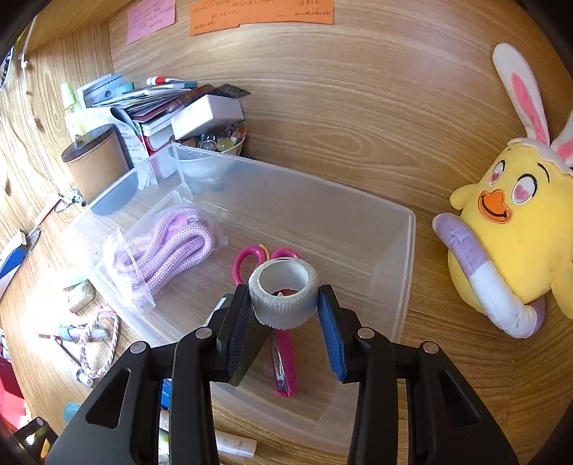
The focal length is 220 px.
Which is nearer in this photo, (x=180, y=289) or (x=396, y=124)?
(x=180, y=289)

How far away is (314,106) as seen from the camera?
232 mm

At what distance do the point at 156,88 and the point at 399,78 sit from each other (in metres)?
0.287

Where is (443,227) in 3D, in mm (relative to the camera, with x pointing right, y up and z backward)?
(144, 9, -160)

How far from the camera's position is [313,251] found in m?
0.212

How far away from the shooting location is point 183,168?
23.7 cm

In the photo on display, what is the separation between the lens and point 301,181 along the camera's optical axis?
0.174 m

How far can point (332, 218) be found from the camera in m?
0.186

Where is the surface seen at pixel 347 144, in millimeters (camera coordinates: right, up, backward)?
(81, 116, -251)

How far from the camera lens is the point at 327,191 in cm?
17.0

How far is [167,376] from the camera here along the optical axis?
0.203 feet

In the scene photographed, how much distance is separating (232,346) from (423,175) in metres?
0.276

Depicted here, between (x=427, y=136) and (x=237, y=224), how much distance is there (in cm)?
24.0

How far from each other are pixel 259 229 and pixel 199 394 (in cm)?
19.0

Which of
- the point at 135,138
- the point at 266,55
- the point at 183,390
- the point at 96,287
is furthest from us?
the point at 135,138

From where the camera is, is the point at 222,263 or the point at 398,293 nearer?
the point at 398,293

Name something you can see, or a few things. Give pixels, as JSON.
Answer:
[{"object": "tape roll", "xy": [282, 297]}, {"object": "clear bin", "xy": [394, 250]}]

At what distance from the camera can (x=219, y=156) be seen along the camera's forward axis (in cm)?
19.4
